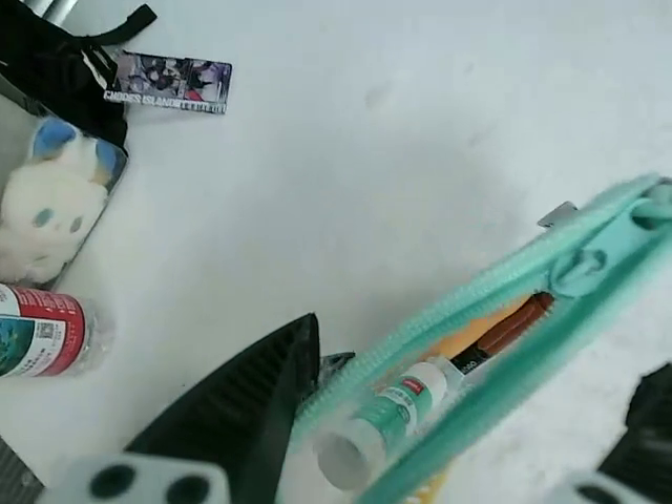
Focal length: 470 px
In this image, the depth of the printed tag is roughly three hundred ninety-five millimetres.
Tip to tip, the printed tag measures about ninety-two millimetres.
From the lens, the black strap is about four hundred forty-four millimetres away.
